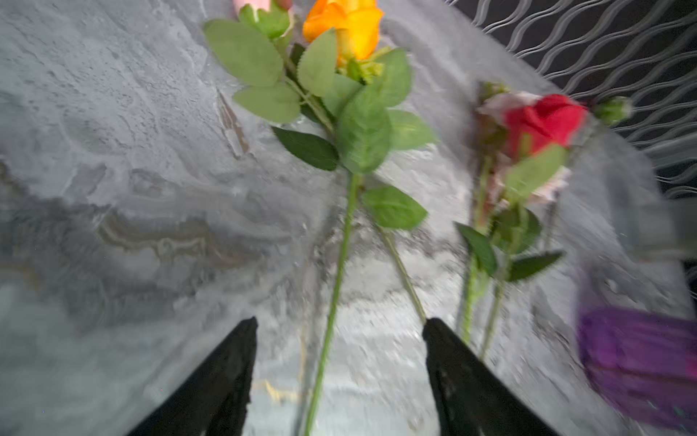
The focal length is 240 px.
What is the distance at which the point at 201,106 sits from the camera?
0.551 ft

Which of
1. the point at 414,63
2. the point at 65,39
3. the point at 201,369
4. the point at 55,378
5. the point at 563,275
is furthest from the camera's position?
the point at 563,275

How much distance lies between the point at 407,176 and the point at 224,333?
0.185 meters

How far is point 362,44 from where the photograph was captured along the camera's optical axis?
19.6cm

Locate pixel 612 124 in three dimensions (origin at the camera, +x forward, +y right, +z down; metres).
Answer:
(0.515, 0.571, -0.155)

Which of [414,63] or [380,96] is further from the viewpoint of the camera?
[414,63]

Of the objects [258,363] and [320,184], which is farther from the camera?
[320,184]

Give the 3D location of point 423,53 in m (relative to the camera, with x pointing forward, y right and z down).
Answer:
(0.288, 0.095, -0.165)

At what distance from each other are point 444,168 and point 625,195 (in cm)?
44.3

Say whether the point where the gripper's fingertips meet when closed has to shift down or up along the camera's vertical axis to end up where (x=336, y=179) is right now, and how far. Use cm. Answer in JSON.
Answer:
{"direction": "up", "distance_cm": 6.9}

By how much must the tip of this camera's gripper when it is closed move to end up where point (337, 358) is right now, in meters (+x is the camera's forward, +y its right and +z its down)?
(0.072, -0.003, 0.047)

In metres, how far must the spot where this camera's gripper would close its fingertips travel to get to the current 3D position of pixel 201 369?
0.047

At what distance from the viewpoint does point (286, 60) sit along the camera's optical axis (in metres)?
0.178

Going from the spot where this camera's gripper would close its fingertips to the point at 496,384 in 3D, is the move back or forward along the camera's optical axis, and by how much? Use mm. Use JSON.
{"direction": "back", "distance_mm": 25}

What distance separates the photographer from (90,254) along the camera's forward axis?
126 mm

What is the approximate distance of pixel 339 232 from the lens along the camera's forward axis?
0.189m

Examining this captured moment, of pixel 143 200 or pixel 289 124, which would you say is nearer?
pixel 143 200

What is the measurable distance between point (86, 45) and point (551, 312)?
18.01 inches

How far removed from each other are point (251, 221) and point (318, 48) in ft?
0.416

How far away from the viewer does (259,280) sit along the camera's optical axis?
0.157 metres

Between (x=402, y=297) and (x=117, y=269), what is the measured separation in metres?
0.186

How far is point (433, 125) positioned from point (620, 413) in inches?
14.80

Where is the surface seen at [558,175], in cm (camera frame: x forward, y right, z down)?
(23.8, 21.1, -2.6)

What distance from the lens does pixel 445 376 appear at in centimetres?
7.7

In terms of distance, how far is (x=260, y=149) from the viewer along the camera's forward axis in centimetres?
17.8

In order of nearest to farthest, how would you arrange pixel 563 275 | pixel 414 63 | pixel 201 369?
pixel 201 369 → pixel 414 63 → pixel 563 275

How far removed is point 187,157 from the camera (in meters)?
0.157
